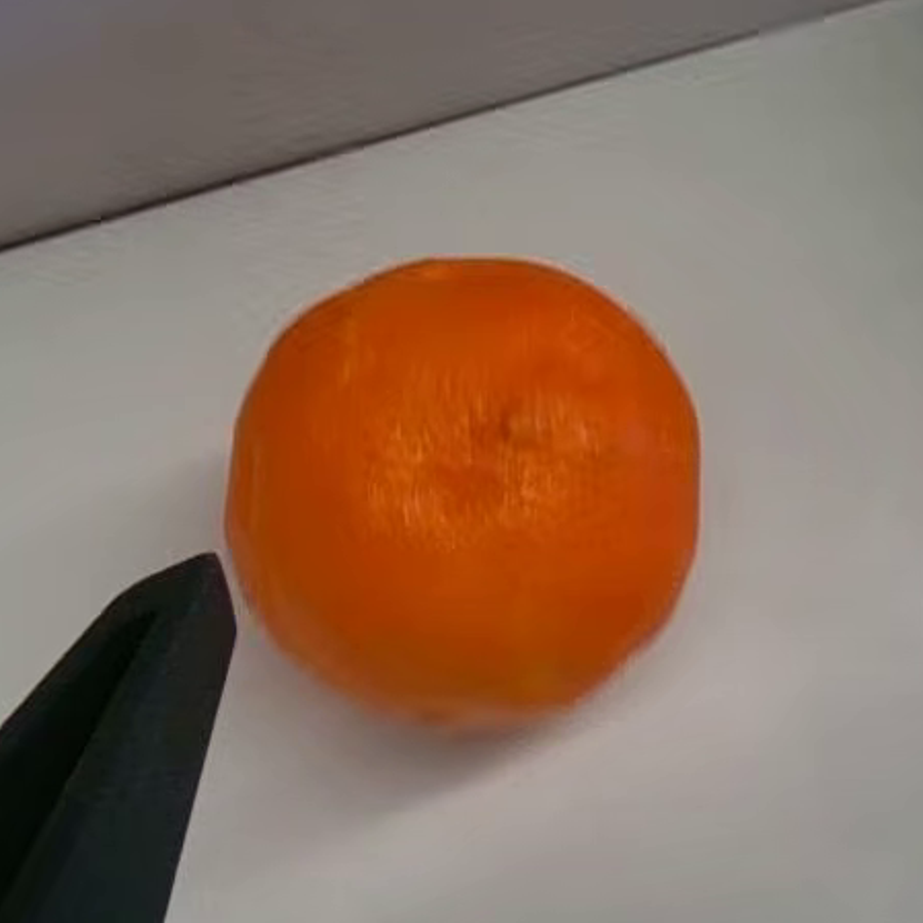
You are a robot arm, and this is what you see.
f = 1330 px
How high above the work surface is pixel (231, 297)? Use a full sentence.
Measured up from the work surface, pixel (231, 297) is at 0 mm.
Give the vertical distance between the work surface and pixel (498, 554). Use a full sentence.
Measured up from the work surface, pixel (498, 554) is at 65 mm.
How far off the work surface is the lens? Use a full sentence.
The camera is 244 mm above the work surface.
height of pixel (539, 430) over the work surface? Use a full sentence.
Measured up from the work surface, pixel (539, 430) is at 71 mm.
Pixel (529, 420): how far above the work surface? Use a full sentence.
Relative to the work surface, the height of pixel (529, 420) is 71 mm.
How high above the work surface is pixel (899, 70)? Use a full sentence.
Measured up from the work surface, pixel (899, 70) is at 0 mm.
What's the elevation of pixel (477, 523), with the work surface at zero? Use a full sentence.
Relative to the work surface, the height of pixel (477, 523) is 68 mm.
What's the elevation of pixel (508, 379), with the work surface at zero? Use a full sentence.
Measured up from the work surface, pixel (508, 379) is at 72 mm.
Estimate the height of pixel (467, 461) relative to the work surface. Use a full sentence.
Measured up from the work surface, pixel (467, 461) is at 70 mm.
